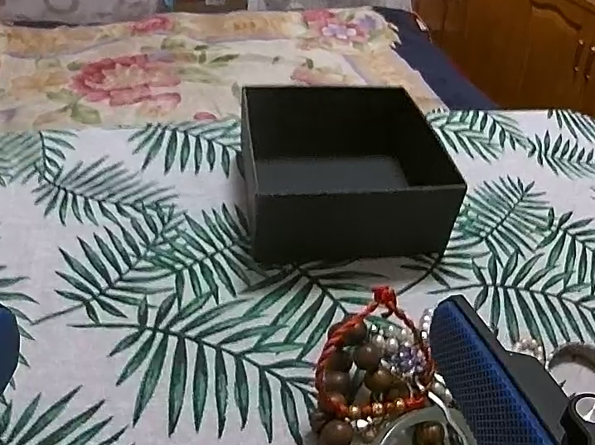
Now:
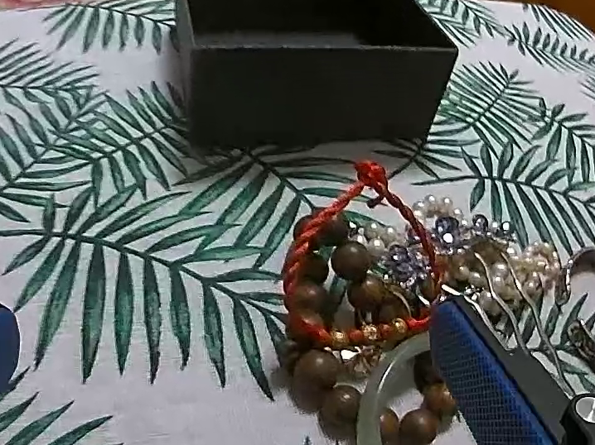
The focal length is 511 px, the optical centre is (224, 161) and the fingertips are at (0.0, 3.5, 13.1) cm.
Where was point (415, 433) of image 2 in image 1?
out of view
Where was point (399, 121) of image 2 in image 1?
[420, 241]
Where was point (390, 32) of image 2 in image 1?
[420, 160]
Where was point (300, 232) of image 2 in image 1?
[331, 336]
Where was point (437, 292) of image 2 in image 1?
[431, 375]
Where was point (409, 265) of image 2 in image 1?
[411, 361]
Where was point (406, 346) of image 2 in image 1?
[405, 418]
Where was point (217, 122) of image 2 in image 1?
[274, 249]
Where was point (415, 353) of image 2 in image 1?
[412, 423]
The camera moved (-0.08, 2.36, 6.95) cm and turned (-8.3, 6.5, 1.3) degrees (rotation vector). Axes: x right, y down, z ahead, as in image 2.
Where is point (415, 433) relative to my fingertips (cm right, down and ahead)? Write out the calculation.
Same point in image 1: out of view, so can't triangulate
Depth ≈ 14.1 cm
Right of the camera ≈ 6.2 cm
Down from the camera ≈ 8.9 cm
From the fingertips = (right, down, depth) − fingertips = (6.2, 8.9, 14.1) − (0.0, 3.5, 13.1) = (6.2, 5.4, 1.0) cm
Would the fingertips close on that exact spot? no
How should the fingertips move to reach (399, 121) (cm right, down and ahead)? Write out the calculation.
Same point in image 1: (420, 241)
Lens distortion: too large to triangulate
Depth ≈ 24.8 cm
Right of the camera ≈ 8.9 cm
Down from the camera ≈ -2.0 cm
From the fingertips = (right, down, depth) − fingertips = (8.9, -2.0, 24.8) − (0.0, 3.5, 13.1) = (8.9, -5.5, 11.7) cm
Would the fingertips close on that exact spot? no
